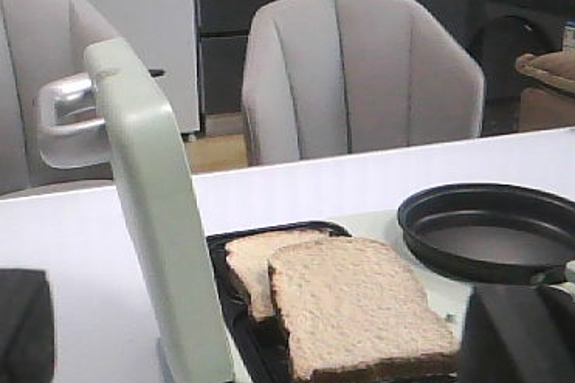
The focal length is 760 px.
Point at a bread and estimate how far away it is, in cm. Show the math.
Location: (358, 321)
Edges: (282, 321), (427, 299)
Size in pixels = √((427 - 282)² + (321 - 299)²) = 147 px
Actual size ≈ 9.8 cm
Distance from the camera = focal length × actual size / size in pixels = 760 × 9.8 / 147 = 50.7 cm
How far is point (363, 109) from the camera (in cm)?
152.3
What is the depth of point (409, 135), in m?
1.514
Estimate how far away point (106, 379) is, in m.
0.564
